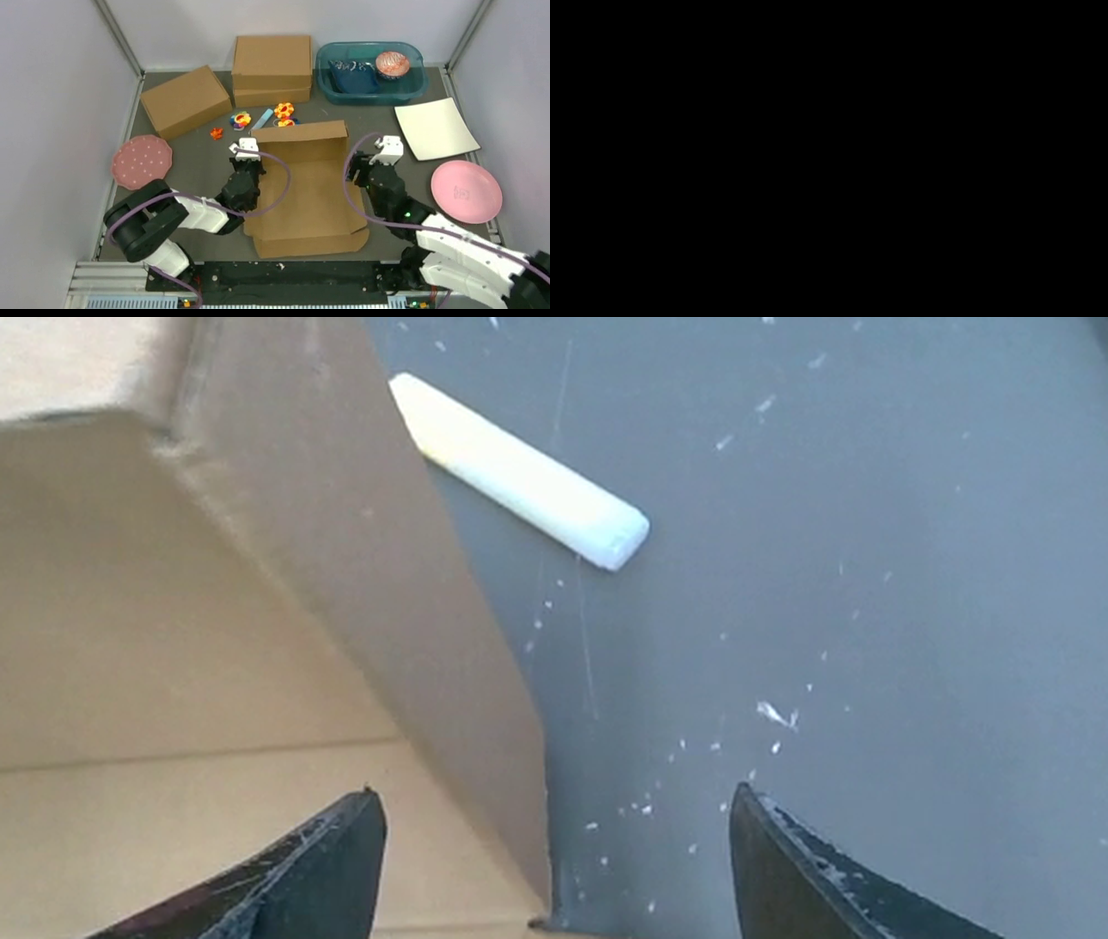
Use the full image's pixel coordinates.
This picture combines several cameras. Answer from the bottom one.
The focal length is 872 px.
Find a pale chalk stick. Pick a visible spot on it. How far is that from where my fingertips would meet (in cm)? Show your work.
Where the fingertips would meet: at (556, 810), depth ≈ 14.9 cm
Pale chalk stick: at (518, 470), depth ≈ 30.2 cm
Ahead = object depth − fingertip depth = 30.2 − 14.9 = 15.3 cm
Right of the fingertips ≈ -1.7 cm
Down from the fingertips ≈ -9.7 cm
Total distance = √(ahead² + right² + down²) = √(15.3² + (-1.7)² + (-9.7)²) = 18.2 cm
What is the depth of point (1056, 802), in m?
0.244
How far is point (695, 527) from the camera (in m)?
0.298
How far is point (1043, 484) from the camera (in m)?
0.285
